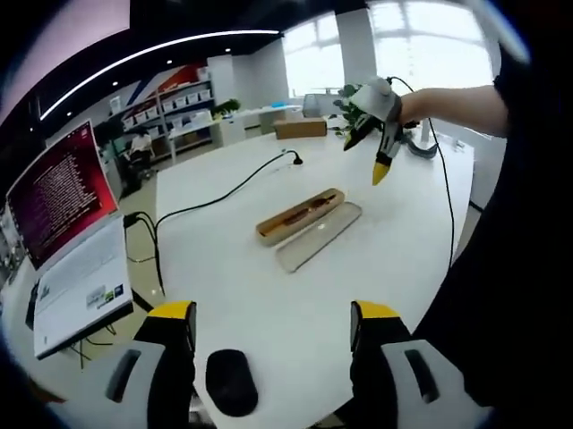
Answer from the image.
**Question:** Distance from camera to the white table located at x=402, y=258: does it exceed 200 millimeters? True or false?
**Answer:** true

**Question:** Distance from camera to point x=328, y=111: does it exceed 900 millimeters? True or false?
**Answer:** true

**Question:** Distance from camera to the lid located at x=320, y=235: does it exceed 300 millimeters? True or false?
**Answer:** true

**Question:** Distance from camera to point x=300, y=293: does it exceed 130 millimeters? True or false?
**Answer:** true

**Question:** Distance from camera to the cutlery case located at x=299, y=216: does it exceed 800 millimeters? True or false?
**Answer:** false

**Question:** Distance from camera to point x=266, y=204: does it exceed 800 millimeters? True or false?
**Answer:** false

